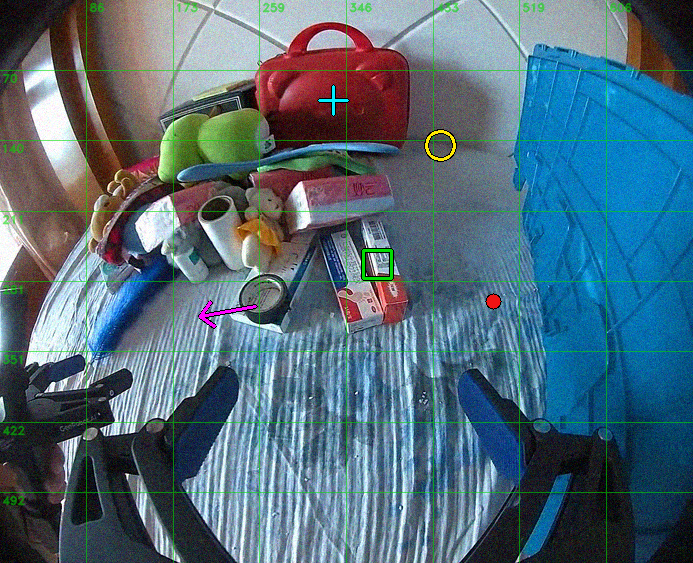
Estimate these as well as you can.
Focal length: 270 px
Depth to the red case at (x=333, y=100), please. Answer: 0.383 meters
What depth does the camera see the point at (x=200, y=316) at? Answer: 0.306 meters
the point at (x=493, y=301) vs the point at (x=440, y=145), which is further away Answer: the point at (x=440, y=145)
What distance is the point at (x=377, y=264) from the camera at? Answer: 0.284 meters
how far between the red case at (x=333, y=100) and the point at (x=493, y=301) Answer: 0.417 meters
